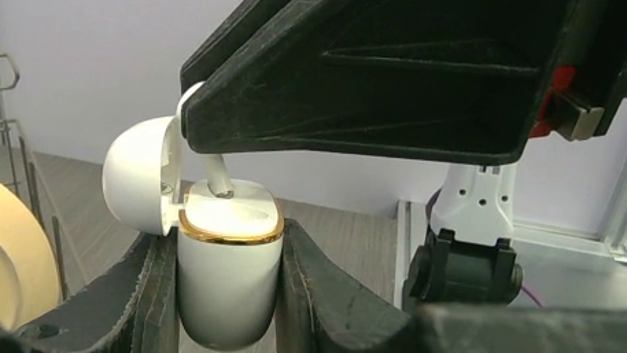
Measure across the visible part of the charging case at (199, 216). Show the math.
Actual size ≈ 5.2 cm
Edges: (141, 123), (268, 325)
Size in the image = √((268 - 141)² + (325 - 123)²) = 239 px
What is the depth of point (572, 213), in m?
0.76
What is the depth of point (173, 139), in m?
0.13
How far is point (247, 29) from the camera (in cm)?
13.5
